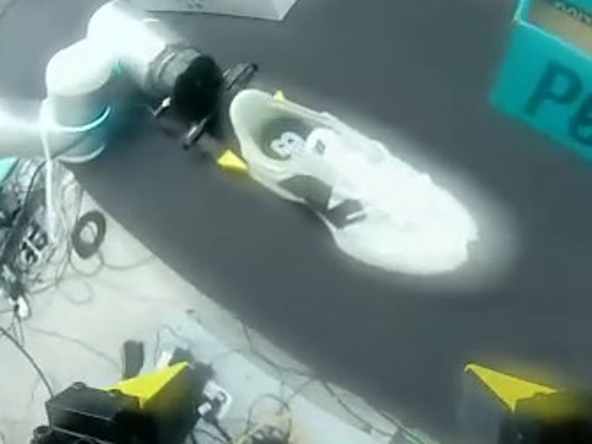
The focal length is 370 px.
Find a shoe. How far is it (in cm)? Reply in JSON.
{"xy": [389, 218], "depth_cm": 36.2}
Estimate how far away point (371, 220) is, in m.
0.370
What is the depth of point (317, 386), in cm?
104.7
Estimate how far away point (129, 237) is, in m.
1.331
